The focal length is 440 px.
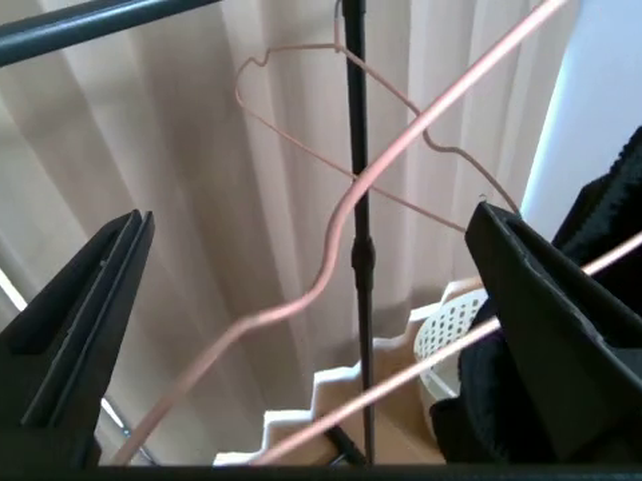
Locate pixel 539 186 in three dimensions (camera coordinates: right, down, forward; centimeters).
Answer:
(58.6, -14.7, 124.2)

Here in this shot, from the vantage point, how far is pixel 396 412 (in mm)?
1276

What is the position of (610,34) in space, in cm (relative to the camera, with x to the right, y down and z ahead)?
(59.2, -42.6, 96.0)

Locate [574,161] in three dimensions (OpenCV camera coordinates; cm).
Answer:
(62.4, -19.8, 114.7)

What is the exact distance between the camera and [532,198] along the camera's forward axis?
4.175 feet

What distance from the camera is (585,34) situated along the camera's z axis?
3.220ft

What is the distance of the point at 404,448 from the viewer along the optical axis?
1190mm

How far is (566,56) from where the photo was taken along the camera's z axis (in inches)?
40.25

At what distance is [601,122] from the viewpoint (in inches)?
41.70

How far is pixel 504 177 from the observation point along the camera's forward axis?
1.175 m

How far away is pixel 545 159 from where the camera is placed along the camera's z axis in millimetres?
1192

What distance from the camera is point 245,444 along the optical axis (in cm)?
124.0
